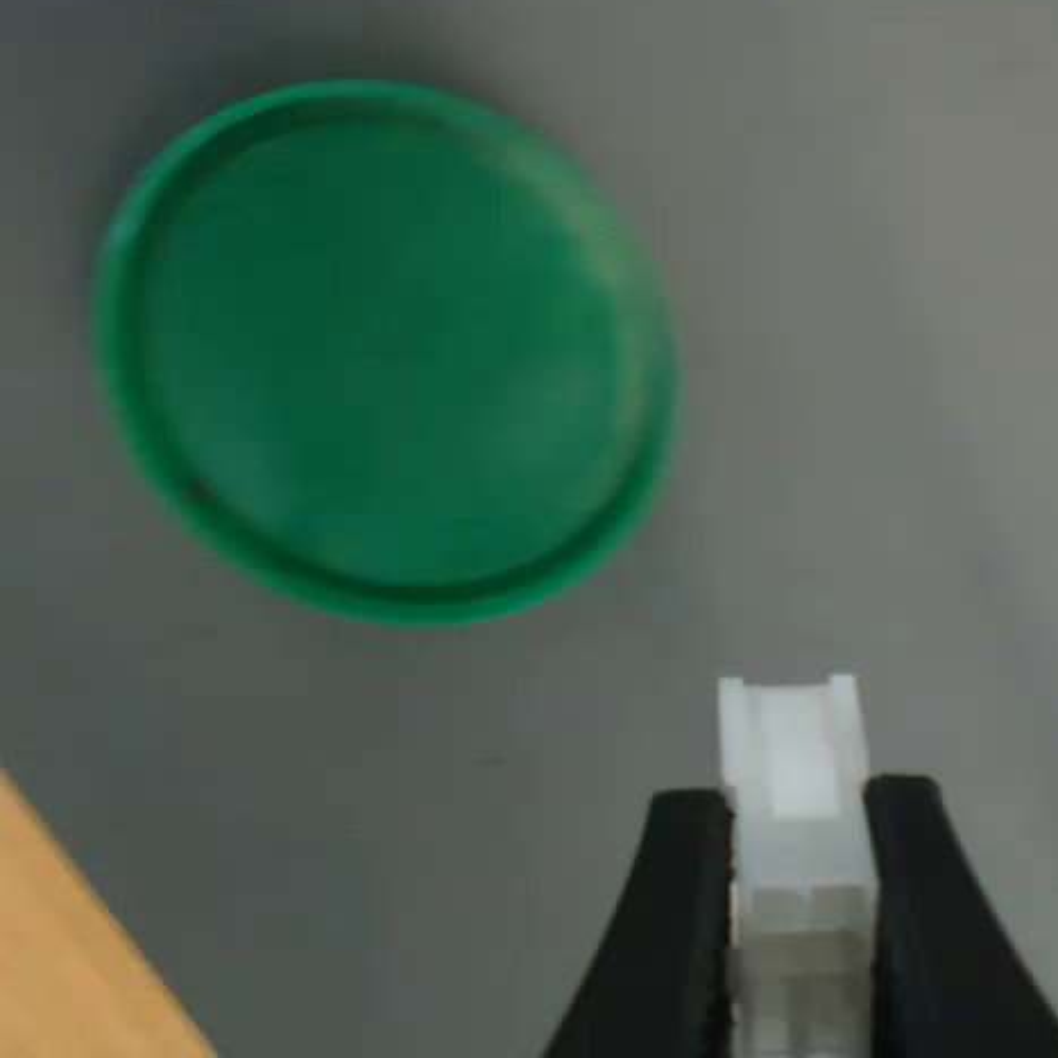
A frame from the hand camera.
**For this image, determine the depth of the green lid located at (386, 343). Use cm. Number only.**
21.8

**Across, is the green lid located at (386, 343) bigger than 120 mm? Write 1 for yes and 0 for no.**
0

